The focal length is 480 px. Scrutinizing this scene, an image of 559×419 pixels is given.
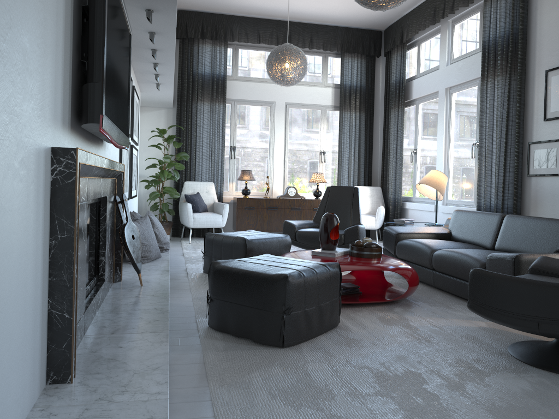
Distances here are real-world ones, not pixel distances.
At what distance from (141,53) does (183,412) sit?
317 centimetres

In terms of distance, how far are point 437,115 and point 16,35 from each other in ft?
19.3

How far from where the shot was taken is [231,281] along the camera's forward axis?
2.58 m

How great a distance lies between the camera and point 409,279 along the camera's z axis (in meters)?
3.27

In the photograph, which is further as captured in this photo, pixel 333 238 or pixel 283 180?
pixel 283 180

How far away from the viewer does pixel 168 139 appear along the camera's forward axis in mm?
6479

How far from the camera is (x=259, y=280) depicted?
8.10 feet

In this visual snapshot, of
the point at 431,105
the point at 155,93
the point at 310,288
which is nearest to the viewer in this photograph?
the point at 310,288

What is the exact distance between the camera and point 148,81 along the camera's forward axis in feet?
17.1

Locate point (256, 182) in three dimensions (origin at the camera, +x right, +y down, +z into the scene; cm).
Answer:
(-35, -12, 742)

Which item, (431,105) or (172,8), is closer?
(172,8)

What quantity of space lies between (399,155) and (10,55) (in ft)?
20.9

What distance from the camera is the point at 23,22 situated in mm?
1229

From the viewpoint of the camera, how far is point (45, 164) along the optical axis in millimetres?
1480

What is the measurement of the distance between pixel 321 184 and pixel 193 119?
2.21 metres

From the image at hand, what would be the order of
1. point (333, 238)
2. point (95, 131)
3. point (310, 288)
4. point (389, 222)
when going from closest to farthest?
point (95, 131) → point (310, 288) → point (333, 238) → point (389, 222)

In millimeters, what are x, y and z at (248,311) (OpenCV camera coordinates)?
(-162, 624, 2492)

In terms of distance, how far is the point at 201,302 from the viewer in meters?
3.28

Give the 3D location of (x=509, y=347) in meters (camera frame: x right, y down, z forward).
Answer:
(1.16, 0.80, 2.45)

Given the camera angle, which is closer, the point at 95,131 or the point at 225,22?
the point at 95,131

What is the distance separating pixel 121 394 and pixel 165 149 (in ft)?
19.2

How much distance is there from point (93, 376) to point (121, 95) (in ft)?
4.65

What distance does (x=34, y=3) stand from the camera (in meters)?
1.32
